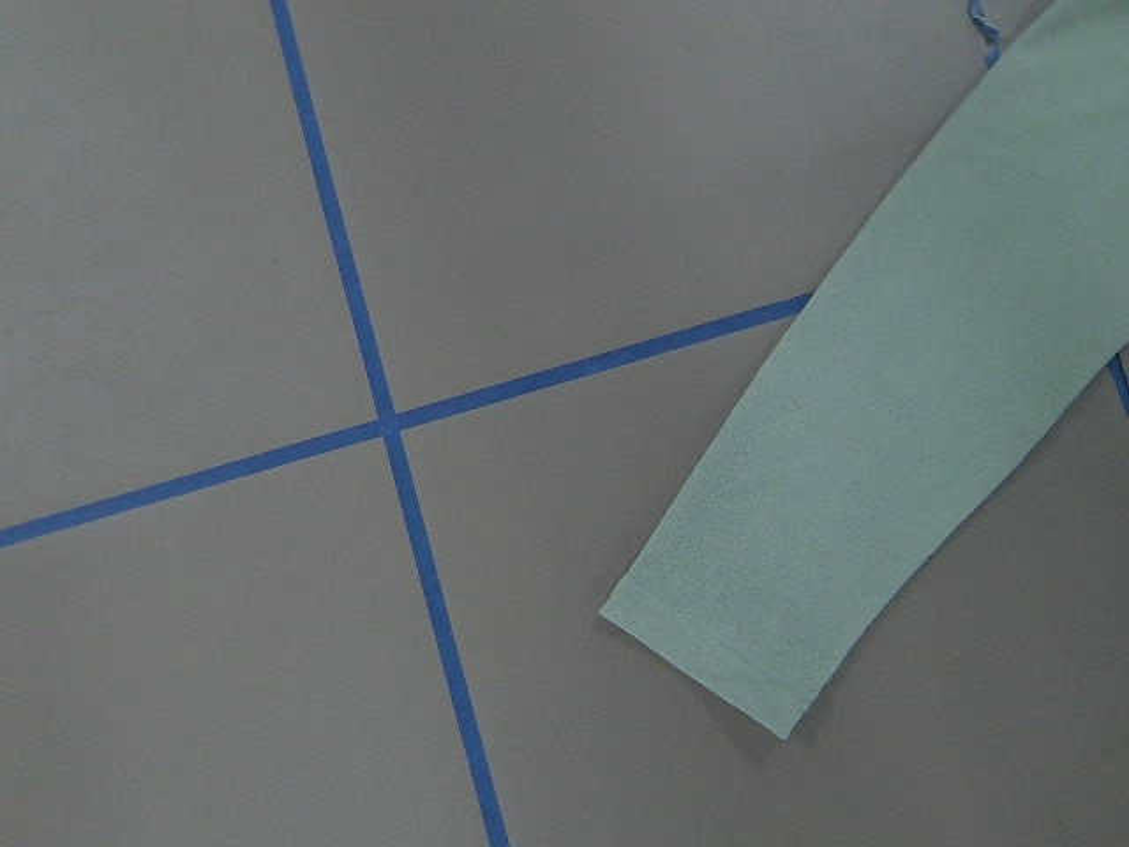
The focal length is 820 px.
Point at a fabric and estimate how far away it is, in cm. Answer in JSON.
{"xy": [974, 307], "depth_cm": 45.6}
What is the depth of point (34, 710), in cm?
44.7
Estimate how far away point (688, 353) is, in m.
0.461
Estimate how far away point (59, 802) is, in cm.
44.0
